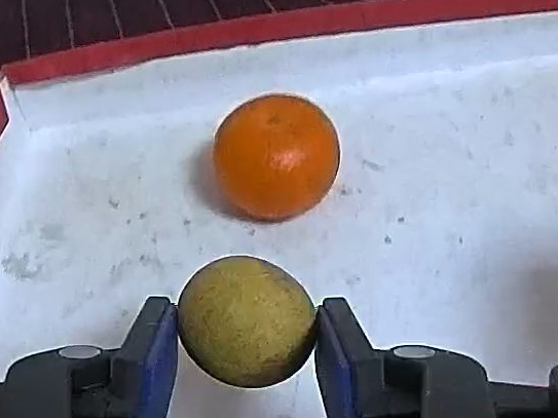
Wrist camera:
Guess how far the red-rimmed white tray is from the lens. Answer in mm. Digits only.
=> 241
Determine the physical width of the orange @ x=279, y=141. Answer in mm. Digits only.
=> 42
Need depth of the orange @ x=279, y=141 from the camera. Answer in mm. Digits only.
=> 248
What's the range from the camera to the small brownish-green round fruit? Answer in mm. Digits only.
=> 138
